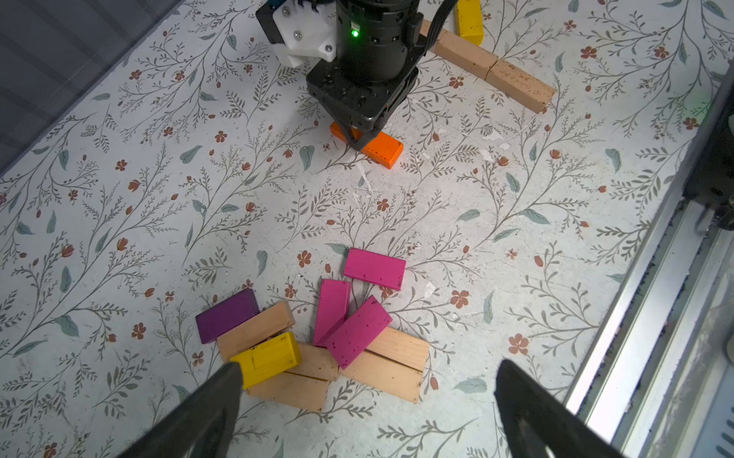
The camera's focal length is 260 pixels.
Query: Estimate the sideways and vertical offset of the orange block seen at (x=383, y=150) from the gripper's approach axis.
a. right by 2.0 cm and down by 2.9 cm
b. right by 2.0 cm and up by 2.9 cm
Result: b
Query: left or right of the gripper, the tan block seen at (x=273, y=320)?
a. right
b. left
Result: b
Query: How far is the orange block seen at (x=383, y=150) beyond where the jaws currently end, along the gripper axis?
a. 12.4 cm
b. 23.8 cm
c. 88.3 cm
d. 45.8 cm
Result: b
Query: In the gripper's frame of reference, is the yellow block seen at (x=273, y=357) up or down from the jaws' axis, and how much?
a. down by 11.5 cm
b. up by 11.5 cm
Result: a
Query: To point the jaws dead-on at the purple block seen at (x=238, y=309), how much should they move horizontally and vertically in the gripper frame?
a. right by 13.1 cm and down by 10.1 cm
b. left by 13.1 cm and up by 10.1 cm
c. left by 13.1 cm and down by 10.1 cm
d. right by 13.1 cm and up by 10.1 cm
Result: c
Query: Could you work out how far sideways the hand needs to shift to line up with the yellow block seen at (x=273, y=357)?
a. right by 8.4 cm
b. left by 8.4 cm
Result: b
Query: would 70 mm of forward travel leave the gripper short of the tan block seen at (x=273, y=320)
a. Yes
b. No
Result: a
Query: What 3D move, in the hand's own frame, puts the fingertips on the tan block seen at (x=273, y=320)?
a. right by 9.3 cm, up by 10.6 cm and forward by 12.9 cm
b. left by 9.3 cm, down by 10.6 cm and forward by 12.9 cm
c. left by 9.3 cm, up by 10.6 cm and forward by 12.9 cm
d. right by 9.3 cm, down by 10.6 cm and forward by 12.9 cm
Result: b
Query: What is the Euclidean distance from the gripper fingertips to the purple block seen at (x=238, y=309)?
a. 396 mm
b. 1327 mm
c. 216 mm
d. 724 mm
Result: c
